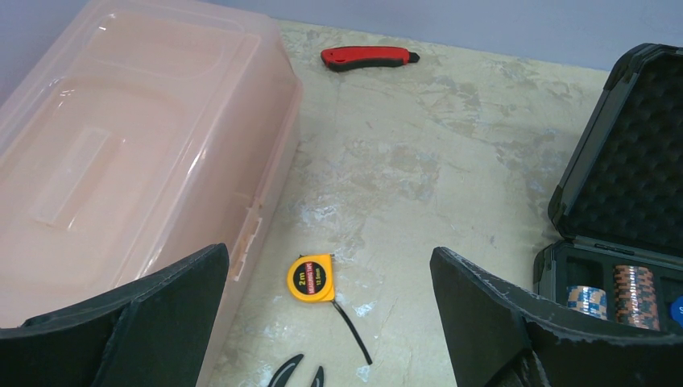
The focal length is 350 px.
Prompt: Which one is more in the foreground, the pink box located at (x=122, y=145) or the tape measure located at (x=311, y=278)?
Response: the pink box

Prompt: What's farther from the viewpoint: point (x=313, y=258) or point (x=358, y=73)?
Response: point (x=358, y=73)

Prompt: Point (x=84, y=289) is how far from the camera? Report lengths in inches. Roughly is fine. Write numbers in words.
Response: nine inches

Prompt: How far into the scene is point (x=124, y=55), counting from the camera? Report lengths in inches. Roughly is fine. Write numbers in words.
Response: twelve inches

